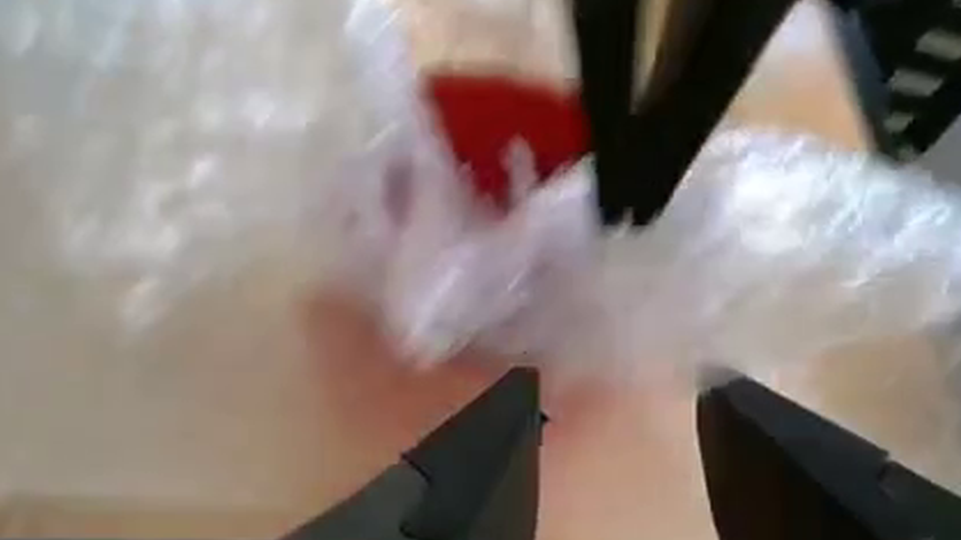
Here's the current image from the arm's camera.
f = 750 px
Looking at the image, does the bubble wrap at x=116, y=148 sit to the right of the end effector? no
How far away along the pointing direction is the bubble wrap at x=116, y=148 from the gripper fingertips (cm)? approx. 17.5cm
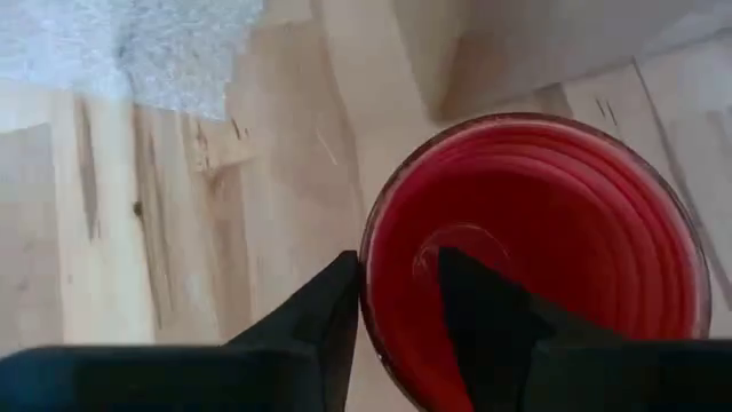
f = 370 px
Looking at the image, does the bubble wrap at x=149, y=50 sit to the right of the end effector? no
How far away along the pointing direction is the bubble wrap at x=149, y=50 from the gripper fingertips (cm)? approx. 15.4cm
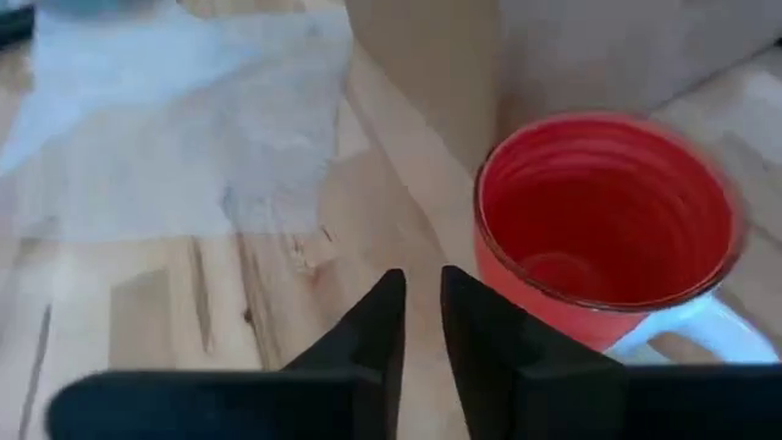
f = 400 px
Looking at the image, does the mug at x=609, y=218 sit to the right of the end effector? yes
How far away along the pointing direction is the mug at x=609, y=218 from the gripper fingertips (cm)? approx. 8.3cm
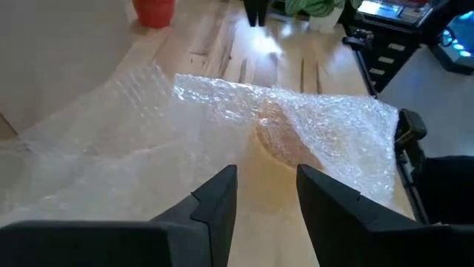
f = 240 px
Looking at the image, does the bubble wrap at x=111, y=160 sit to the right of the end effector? no
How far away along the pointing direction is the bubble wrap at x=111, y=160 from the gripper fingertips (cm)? approx. 15.9cm
